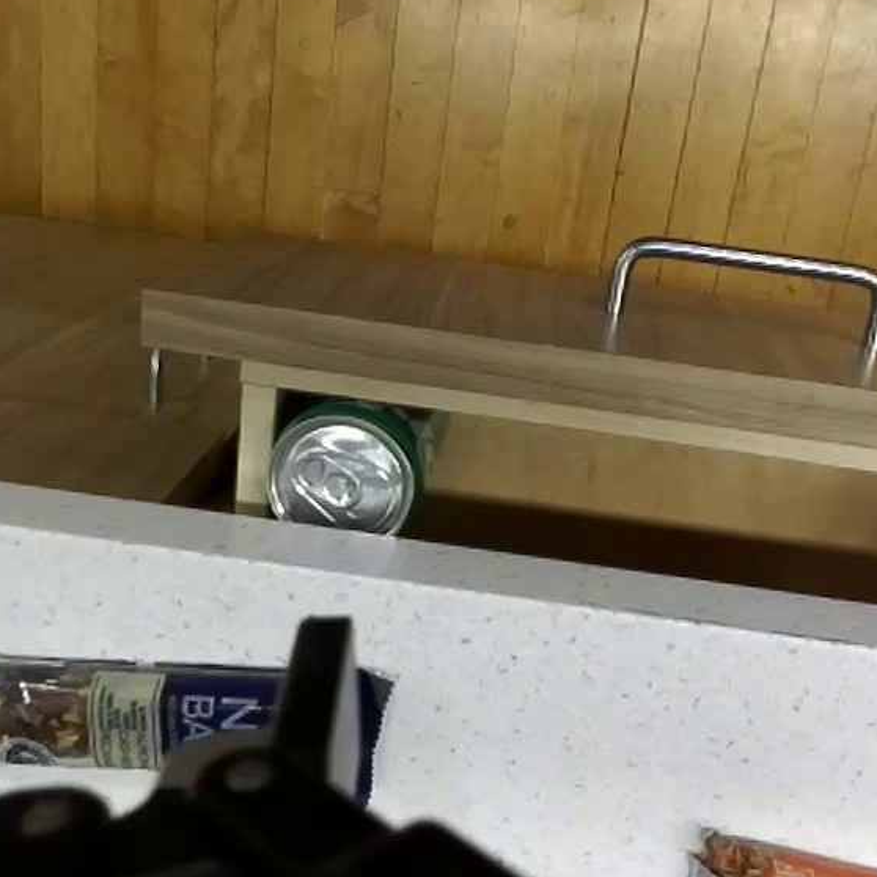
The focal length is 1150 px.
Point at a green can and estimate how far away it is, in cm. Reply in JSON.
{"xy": [343, 477], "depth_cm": 41.0}
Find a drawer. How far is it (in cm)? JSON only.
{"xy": [689, 393], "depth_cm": 38.9}
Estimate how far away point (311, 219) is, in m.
1.17
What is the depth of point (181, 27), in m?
1.11
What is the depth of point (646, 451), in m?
0.51
